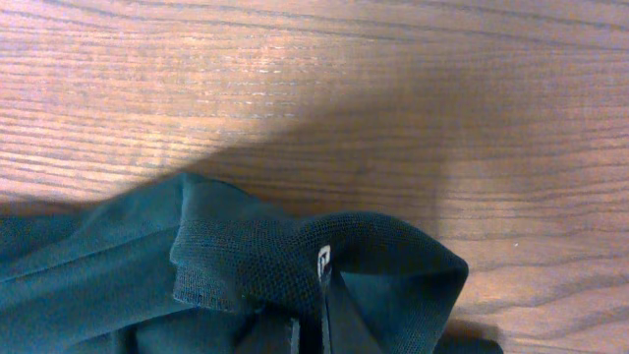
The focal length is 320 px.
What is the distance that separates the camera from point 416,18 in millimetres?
216

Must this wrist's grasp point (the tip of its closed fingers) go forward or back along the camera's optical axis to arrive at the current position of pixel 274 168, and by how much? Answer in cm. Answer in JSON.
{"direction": "forward", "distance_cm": 12.6}

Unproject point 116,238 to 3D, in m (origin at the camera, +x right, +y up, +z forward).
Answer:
(-0.135, -0.043, 0.218)

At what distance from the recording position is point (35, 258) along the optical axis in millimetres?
222

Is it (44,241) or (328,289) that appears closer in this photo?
(328,289)

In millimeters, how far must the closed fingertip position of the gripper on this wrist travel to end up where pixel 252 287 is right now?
20

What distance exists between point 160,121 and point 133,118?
2.2cm

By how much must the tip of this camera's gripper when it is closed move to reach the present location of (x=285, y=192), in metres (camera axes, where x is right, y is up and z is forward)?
(-0.018, 0.024, 0.124)

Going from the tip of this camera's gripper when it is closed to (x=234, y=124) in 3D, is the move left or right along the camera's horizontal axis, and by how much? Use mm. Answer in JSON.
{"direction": "left", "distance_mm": 54}

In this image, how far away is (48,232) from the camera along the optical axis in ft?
0.741

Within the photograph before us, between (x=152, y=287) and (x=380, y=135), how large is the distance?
0.184 metres

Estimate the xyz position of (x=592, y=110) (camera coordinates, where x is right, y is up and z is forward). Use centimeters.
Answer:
(18.1, 4.2, 20.3)

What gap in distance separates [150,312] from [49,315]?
0.072 metres

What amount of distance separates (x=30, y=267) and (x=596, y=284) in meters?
0.376

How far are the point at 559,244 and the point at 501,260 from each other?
3.7 cm

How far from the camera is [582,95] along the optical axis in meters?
0.204

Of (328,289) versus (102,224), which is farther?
(102,224)

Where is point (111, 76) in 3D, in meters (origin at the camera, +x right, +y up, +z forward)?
(-0.149, 0.074, 0.235)

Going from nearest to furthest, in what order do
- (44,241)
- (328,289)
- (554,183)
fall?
(328,289), (554,183), (44,241)

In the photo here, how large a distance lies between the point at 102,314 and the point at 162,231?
0.218 ft

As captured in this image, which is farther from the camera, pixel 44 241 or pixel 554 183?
pixel 44 241

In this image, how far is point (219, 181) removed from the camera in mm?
223

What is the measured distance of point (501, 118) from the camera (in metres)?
0.208

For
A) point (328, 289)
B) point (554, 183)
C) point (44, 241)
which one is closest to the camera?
point (328, 289)

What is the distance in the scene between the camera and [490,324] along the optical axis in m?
0.203

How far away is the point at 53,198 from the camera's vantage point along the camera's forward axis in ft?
0.770

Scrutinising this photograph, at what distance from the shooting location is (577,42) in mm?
206
